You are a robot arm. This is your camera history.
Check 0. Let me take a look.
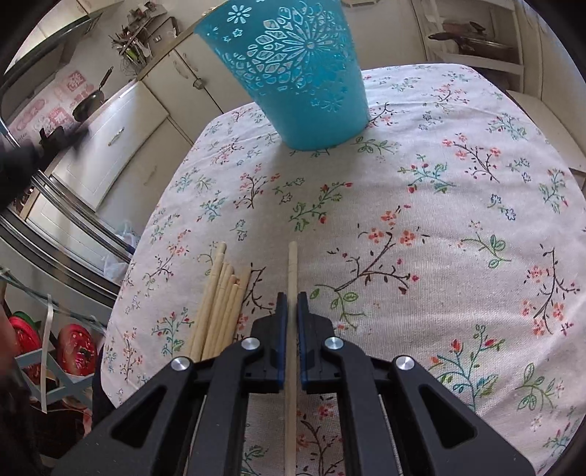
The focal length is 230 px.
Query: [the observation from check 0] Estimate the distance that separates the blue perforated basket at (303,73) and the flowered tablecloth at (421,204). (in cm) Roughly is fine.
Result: 12 centimeters
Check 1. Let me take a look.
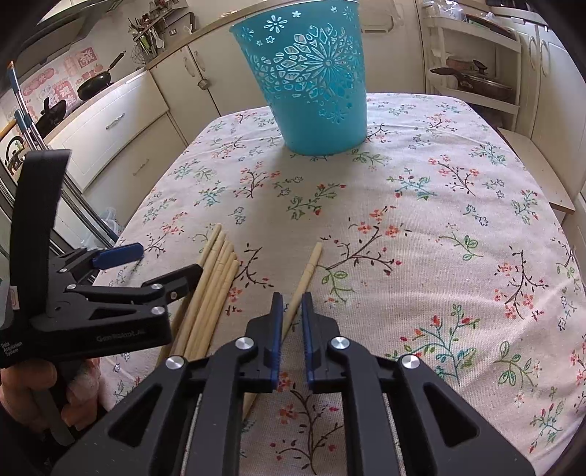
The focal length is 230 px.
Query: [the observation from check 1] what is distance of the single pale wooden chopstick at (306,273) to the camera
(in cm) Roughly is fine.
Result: 14 centimeters
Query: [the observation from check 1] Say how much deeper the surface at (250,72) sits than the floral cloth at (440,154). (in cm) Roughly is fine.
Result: 67 centimeters
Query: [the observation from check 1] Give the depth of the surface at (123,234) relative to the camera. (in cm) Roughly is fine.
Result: 24 centimeters
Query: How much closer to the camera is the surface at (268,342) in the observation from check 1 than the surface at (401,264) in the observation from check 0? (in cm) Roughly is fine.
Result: 3 centimeters
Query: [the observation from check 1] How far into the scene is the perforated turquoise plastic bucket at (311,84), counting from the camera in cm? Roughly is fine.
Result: 15 centimeters
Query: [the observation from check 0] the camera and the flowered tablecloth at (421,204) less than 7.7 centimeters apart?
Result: No
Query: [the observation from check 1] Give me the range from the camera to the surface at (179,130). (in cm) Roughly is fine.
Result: 122 centimeters
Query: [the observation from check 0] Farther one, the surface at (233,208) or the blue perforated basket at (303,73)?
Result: The surface at (233,208)
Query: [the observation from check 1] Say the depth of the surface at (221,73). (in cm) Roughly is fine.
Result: 86 centimeters
